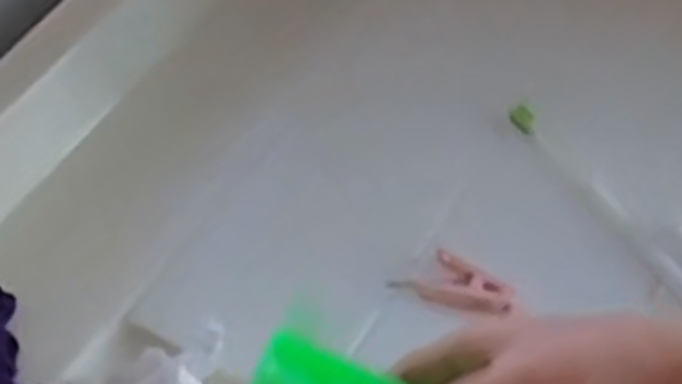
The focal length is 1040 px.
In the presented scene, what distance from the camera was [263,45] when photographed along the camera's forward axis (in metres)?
0.827

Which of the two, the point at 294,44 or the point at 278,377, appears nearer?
the point at 278,377

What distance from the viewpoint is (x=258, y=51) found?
0.824 meters

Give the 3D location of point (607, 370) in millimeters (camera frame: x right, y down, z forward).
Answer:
(99, 66, 390)

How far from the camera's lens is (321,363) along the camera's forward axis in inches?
16.00

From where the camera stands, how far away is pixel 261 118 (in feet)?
2.700

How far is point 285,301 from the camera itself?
0.817 metres

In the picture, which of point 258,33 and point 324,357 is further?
point 258,33

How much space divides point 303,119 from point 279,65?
4.7 cm

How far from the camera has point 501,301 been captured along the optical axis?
60.9 centimetres

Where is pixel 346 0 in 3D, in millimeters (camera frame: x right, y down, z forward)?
(4, -155, 854)

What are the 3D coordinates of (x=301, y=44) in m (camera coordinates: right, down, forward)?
(-0.032, -0.119, 0.846)

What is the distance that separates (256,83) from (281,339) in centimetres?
44.0

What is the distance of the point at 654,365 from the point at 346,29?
1.711 feet

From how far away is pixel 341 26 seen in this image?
2.812ft

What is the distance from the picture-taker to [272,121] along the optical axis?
32.64 inches

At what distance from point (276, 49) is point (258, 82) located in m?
0.032

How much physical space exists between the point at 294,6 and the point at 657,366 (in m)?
0.522

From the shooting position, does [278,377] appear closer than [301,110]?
Yes

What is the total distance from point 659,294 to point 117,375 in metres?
0.322

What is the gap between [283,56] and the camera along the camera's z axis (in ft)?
2.750
